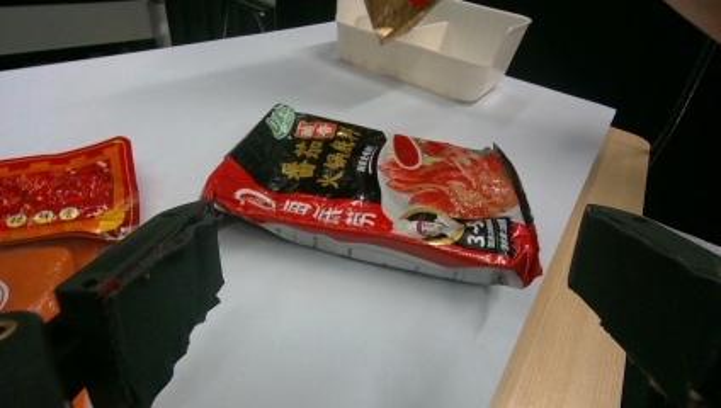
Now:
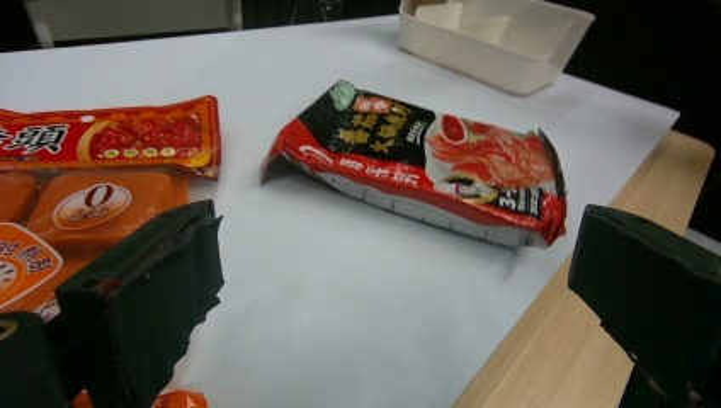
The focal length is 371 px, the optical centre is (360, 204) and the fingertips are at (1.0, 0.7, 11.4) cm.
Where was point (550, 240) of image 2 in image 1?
[525, 279]
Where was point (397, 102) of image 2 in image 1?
[342, 125]
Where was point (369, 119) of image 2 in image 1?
[314, 147]
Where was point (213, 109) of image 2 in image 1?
[126, 153]
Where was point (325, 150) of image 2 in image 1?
[266, 191]
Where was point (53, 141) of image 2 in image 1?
out of view
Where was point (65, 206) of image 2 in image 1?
out of view
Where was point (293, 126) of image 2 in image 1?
[225, 168]
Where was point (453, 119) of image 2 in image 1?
[404, 140]
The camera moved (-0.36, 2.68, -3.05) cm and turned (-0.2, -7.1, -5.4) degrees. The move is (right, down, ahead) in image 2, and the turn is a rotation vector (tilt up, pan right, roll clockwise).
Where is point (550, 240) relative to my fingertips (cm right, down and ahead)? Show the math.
In image 1: (525, 279)
Lens distortion: small
With the camera's turn undone = (525, 279) rotated by (0.2, 7.1, 5.4) degrees = (575, 301)
Parallax in y = 301 − 240 = 61 px
Pixels from centre = 301 − 204 = 97 px
Depth = (focal length × move down − pixels from centre × move ahead) ÷ parallax = (371 × 2.68 − 97 × (-3.05)) ÷ 61 = (994.28 − (-295.85)) ÷ 61 = 1290.13 ÷ 61 = 21.1 cm
Right of the camera = (x − centre x) × depth ÷ focal length = (550 − 360) × 21.1 ÷ 371 = 10.8 cm
Down from the camera = (y − centre y) × depth ÷ focal length = (240 − 204) × 21.1 ÷ 371 = 2.0 cm
Offset = (right, down, depth) − fingertips = (10.8, 2.0, 21.1) − (1.0, 0.7, 11.4) = (9.8, 1.3, 9.7) cm
Between the fingers? no
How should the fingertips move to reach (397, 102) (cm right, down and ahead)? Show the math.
In image 1: (342, 125)
Lens distortion: small
With the camera's turn undone = (342, 125) rotated by (0.2, 7.1, 5.4) degrees = (396, 124)
Parallax in y = 124 − 102 = 22 px
Pixels from centre = 124 − 204 = -80 px
Depth = (focal length × move down − pixels from centre × move ahead) ÷ parallax = (371 × 2.68 − (-80) × (-3.05)) ÷ 22 = (994.28 − 244) ÷ 22 = 750.28 ÷ 22 = 34.1 cm
Right of the camera = (x − centre x) × depth ÷ focal length = (397 − 360) × 34.1 ÷ 371 = 3.4 cm
Down from the camera = (y − centre y) × depth ÷ focal length = (102 − 204) × 34.1 ÷ 371 = -9.4 cm
Offset = (right, down, depth) − fingertips = (3.4, -9.4, 34.1) − (1.0, 0.7, 11.4) = (2.4, -10.1, 22.7) cm
Between the fingers? no
